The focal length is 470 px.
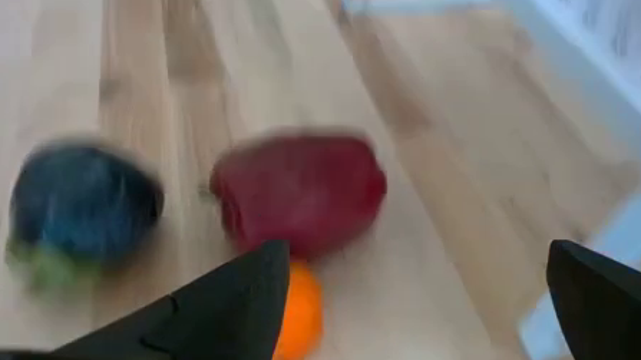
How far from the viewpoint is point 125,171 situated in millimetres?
220

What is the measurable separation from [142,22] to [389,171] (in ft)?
0.751

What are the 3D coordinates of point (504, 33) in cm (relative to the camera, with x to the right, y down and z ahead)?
(15.8, -12.6, 38.5)

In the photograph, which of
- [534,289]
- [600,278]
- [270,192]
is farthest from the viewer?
[534,289]

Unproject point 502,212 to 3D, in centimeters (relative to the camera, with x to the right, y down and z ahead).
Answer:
(10.8, 2.0, 26.6)

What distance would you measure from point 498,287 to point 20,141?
28.3cm

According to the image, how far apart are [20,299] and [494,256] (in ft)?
0.763

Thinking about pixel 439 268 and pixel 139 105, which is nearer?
pixel 439 268

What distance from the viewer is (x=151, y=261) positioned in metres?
0.243

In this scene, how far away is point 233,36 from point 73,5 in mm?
128

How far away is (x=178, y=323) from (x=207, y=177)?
0.707 ft

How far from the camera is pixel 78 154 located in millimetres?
216

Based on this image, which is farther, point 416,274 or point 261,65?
point 261,65

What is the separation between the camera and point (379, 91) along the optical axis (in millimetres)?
331

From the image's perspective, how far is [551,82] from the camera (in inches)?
13.57

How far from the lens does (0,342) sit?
21.8 centimetres

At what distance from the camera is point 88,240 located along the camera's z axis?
20.5 cm

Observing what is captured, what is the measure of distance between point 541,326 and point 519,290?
3.9cm

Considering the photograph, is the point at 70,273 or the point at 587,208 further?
the point at 587,208

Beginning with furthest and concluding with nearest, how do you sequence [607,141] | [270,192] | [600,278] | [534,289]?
[607,141] → [534,289] → [270,192] → [600,278]

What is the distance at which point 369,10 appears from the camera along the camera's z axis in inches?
15.60

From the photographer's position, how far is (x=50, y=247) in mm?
203

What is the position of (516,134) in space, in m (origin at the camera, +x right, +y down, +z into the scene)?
(0.135, -0.032, 0.308)
